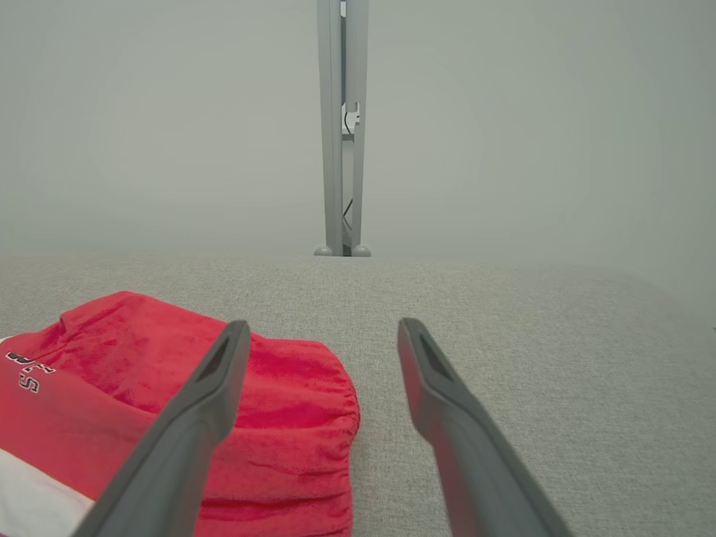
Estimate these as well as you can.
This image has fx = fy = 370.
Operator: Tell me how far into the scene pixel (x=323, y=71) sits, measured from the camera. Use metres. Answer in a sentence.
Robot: The camera is 0.58 m from pixel (x=323, y=71).
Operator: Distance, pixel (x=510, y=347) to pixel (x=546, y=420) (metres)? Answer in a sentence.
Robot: That's roughly 0.07 m.
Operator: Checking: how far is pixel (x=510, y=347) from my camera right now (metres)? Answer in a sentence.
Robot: It's about 0.30 m away.
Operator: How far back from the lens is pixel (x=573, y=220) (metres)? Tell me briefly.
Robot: Estimated at 0.69 m.
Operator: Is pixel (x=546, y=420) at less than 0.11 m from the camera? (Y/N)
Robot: N
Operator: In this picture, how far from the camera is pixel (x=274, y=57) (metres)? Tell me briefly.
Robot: About 0.56 m from the camera.
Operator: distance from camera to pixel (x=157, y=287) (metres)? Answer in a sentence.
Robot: It's about 0.36 m away.
